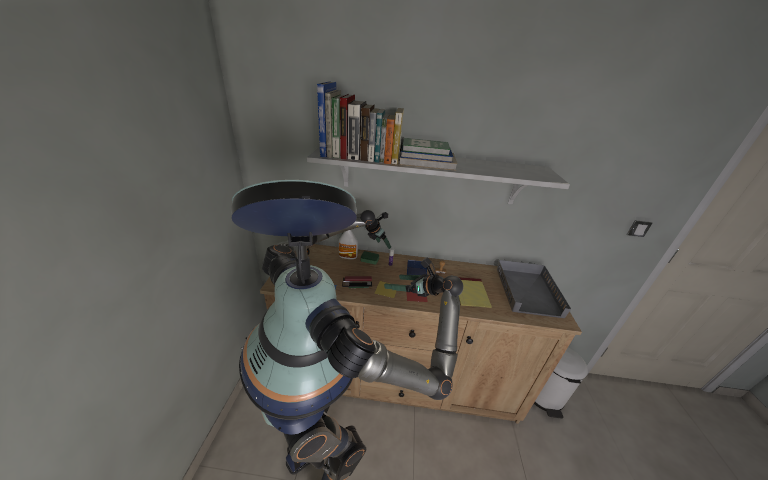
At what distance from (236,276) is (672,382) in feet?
9.956

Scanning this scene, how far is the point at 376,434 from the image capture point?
168.7cm

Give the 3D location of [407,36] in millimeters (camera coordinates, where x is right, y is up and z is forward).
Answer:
(96, 830, 1193)

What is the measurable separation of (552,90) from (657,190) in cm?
73.5

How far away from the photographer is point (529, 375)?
153.6 centimetres

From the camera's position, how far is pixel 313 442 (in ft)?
3.044

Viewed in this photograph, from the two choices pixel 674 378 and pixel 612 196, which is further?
pixel 674 378

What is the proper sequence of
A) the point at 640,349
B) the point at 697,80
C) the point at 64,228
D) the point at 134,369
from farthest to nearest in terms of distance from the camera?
the point at 640,349
the point at 697,80
the point at 134,369
the point at 64,228

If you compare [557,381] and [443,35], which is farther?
[557,381]

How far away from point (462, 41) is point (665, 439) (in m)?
2.520

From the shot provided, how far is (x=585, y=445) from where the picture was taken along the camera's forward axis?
1717 mm

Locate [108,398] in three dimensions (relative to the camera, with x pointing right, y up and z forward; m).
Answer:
(-0.911, -0.524, 0.968)

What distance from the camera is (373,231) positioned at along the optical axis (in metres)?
1.356

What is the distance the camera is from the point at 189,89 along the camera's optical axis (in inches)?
45.58

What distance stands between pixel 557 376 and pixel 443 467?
83.0 centimetres

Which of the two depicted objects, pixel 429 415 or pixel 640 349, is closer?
pixel 429 415

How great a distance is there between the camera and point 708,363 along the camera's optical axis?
1.959 m

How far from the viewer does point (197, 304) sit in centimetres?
135.5

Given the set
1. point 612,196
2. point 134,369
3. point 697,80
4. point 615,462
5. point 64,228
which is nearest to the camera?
point 64,228

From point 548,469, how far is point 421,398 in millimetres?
759

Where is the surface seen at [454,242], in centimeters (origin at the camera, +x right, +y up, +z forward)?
(40.2, -1.4, 166.7)

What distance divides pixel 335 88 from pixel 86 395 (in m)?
1.394

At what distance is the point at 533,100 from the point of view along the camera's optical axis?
1263 mm
